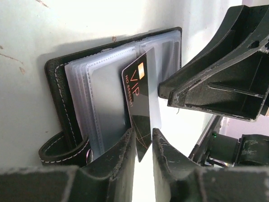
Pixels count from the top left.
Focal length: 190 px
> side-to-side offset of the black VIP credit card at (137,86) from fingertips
0.5cm left
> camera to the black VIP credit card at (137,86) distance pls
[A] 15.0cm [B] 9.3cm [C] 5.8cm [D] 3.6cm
A
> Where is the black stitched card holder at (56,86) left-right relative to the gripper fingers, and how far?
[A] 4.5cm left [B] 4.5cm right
A
